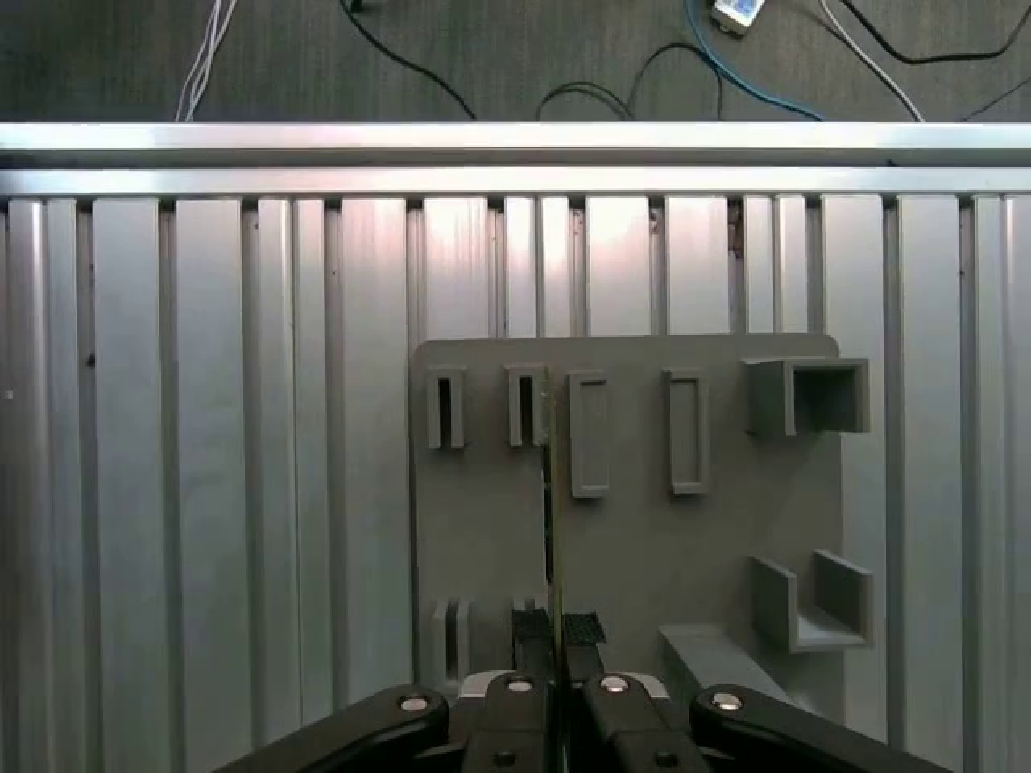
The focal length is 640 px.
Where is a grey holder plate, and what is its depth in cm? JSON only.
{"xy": [645, 548], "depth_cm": 30.6}
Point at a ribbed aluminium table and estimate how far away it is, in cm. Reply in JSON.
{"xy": [211, 451], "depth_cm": 30.6}
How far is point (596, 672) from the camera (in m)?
0.125
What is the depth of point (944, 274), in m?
0.320
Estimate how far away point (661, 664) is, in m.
0.307
